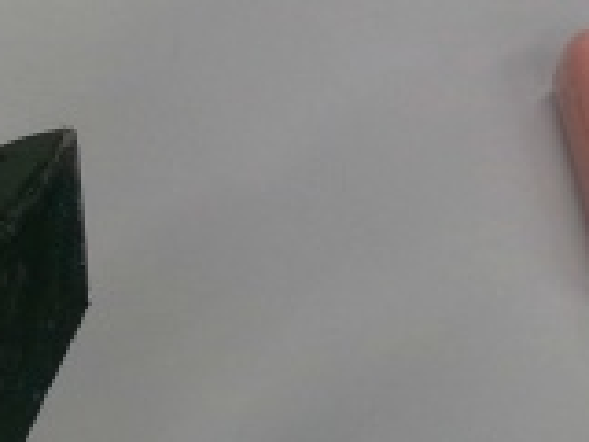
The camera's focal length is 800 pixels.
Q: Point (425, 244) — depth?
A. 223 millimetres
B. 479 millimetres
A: A
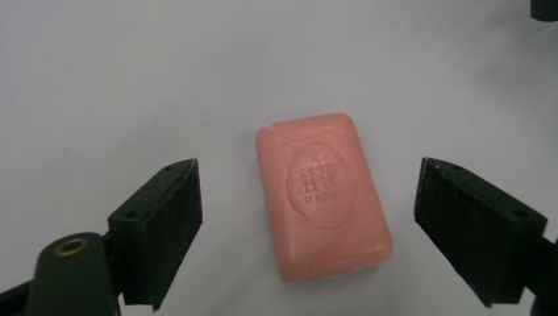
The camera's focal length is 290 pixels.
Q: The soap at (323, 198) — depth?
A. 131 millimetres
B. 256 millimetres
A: A
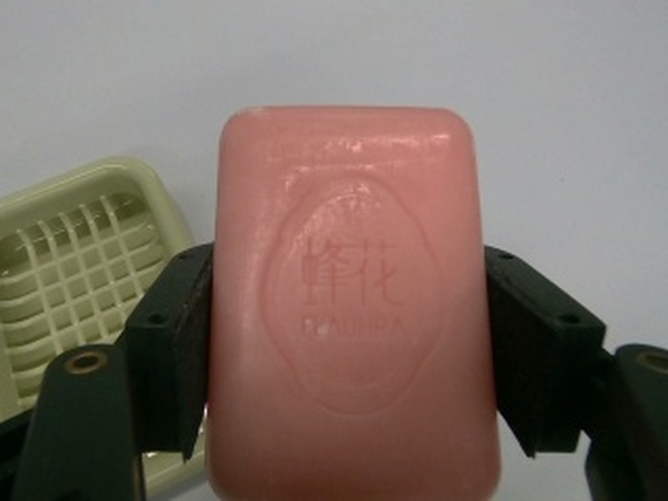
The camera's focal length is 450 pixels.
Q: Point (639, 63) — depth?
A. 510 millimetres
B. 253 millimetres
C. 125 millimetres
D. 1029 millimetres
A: B
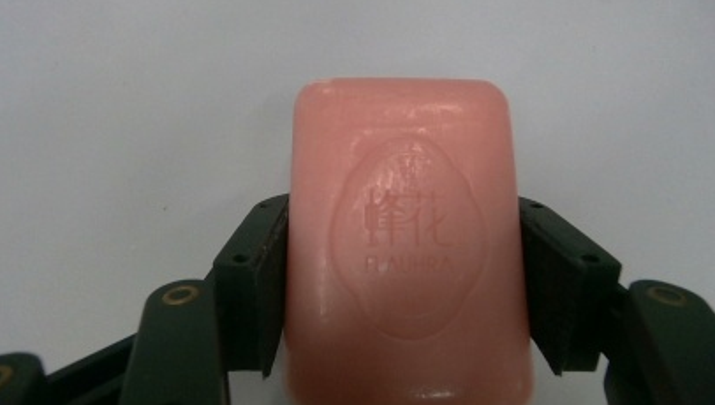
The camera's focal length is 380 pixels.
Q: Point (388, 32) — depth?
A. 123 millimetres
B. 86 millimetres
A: A
